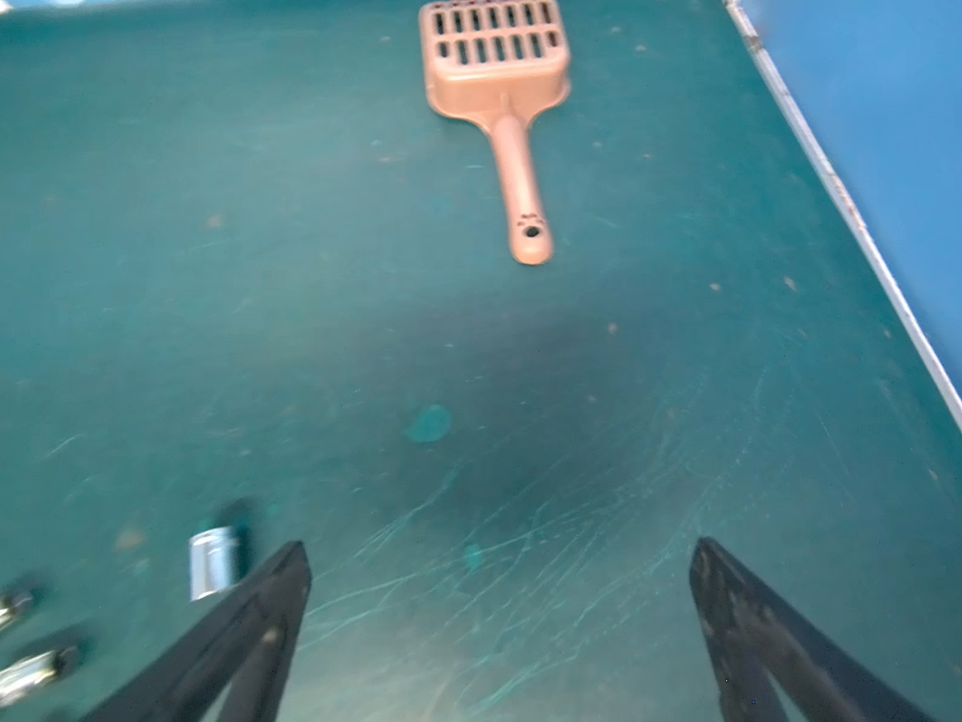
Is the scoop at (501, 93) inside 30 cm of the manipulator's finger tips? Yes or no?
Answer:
yes
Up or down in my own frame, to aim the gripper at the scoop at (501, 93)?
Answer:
up
